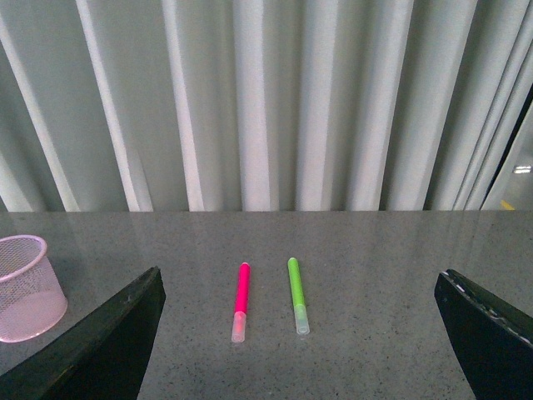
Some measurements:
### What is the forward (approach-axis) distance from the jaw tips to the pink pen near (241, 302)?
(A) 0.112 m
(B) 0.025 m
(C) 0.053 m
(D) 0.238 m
(D)

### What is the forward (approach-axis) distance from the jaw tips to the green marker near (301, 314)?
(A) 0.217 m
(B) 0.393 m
(A)

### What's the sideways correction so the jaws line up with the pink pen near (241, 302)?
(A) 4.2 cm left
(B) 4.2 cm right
(A)

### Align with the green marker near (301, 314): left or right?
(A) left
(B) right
(B)

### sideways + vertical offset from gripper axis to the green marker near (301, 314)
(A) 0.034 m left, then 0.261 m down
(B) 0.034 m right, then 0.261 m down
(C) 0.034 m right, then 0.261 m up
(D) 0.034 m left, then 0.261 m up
(B)

